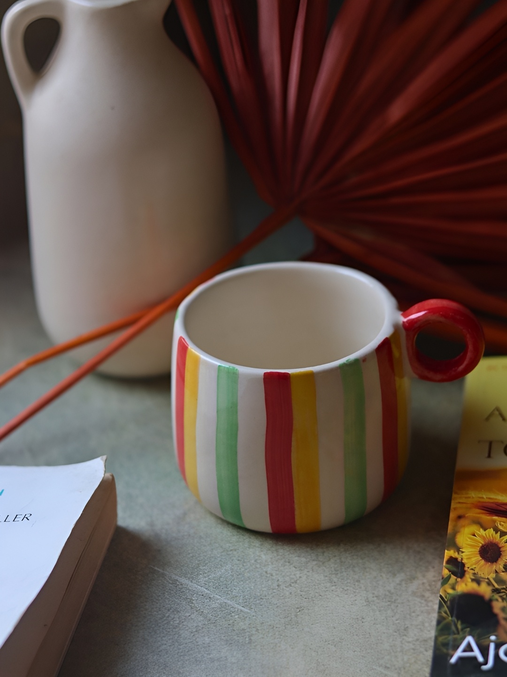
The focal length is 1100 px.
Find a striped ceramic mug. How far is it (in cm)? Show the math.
Position in the image: (299, 392)
Edges: (188, 484), (442, 300)
Span in the image = √((442 - 188)² + (484 - 300)²) = 314 px
Actual span ≈ 11.4 cm
Distance = focal length × actual span / span in the image = 1100 × 11.4 / 314 = 39.9 cm
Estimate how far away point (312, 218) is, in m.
0.50
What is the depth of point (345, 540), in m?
0.41
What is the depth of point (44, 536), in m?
0.38
